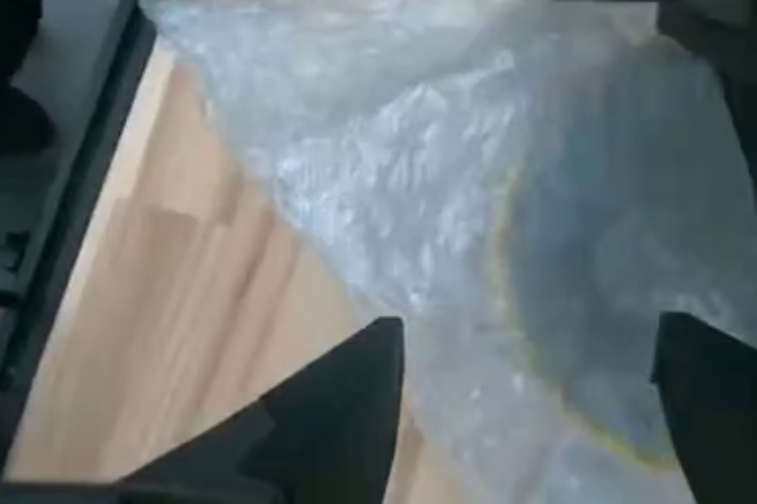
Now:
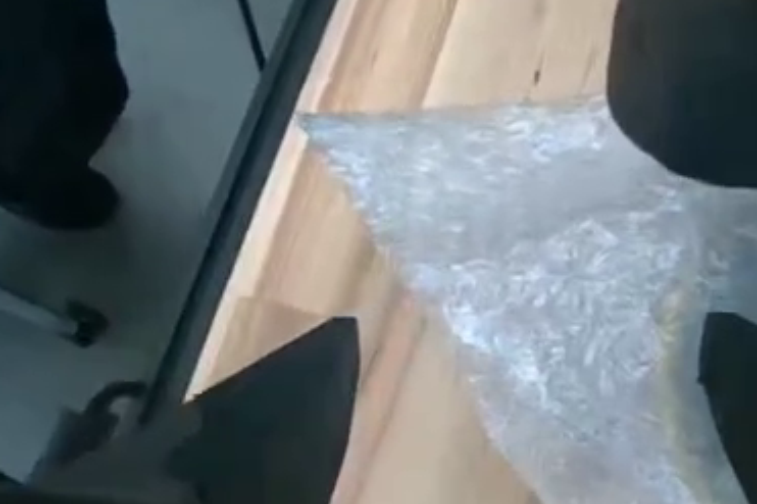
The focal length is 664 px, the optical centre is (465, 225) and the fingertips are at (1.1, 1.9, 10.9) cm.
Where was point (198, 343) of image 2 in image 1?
[74, 247]
